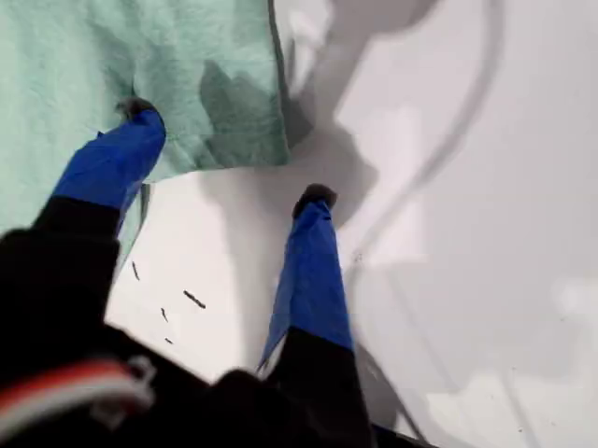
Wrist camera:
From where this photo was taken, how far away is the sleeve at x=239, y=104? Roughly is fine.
20 centimetres
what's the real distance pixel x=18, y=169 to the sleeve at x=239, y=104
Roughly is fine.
16 centimetres
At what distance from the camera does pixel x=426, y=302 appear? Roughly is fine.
20 centimetres
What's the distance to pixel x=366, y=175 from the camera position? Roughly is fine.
20 centimetres
